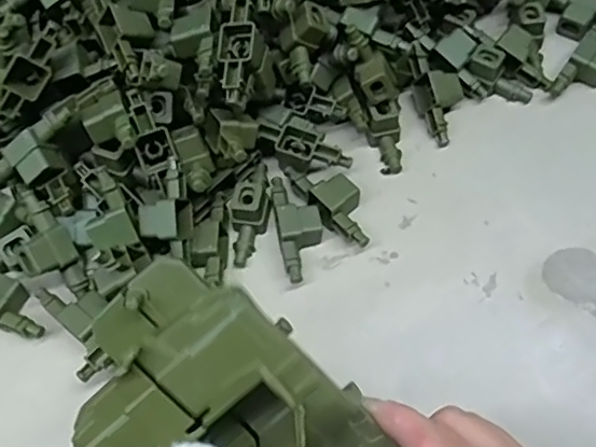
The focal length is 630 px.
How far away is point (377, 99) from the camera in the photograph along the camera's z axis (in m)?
0.378

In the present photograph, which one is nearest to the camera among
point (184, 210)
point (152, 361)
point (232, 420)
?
point (152, 361)

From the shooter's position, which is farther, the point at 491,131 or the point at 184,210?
the point at 491,131

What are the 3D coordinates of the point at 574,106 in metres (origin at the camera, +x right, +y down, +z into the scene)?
(0.178, -0.075, 0.405)

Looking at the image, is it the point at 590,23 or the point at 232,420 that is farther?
the point at 590,23

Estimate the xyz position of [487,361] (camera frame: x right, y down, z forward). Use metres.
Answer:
(0.100, 0.073, 0.330)

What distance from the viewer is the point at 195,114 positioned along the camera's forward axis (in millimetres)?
352

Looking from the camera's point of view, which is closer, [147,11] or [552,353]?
[552,353]

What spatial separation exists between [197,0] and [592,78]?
0.252 m

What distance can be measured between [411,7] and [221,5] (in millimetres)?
123

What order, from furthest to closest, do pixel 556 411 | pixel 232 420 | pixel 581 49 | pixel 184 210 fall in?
pixel 581 49 > pixel 184 210 > pixel 556 411 > pixel 232 420

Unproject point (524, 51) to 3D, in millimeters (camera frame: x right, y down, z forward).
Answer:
(147, -112, 411)

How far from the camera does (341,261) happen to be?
36.2 cm

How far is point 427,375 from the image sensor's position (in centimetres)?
33.3

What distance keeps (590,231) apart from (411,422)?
185 millimetres

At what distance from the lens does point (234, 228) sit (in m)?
0.373

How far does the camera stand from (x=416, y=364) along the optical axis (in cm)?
33.6

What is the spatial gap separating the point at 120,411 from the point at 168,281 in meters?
0.050

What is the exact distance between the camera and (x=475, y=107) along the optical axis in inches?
16.13

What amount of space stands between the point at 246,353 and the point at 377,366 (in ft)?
0.508

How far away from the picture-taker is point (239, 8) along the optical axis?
34.7 cm

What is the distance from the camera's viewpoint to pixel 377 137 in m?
0.396

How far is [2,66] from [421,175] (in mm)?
253
